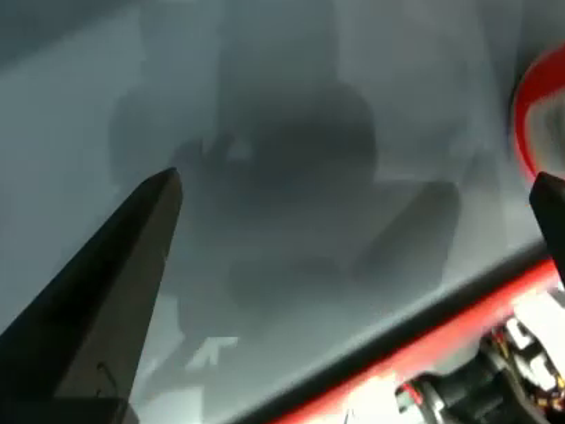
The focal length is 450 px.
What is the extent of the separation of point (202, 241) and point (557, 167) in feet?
0.387

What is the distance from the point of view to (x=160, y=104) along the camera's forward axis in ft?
0.518

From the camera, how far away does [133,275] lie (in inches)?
3.87

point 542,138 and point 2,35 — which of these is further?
point 2,35

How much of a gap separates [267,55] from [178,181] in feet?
0.192

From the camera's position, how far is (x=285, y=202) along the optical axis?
15.4cm

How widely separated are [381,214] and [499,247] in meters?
0.042

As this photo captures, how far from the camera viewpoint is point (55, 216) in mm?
158

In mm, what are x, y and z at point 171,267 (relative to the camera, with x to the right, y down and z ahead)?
(-36, 18, 155)

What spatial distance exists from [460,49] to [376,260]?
8.1 centimetres

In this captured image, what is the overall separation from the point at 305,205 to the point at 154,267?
0.060m

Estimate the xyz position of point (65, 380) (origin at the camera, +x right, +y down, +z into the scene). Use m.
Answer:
(-0.032, 0.025, 0.072)

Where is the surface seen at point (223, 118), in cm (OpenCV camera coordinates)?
(-2.0, -3.2, 15.7)

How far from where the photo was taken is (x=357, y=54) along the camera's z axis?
0.156 m

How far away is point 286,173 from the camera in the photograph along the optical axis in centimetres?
15.5

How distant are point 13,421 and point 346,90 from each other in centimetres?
12.9

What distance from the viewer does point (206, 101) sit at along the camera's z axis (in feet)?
0.516

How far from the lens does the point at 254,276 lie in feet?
0.503

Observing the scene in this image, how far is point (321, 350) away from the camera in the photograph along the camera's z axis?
0.151m
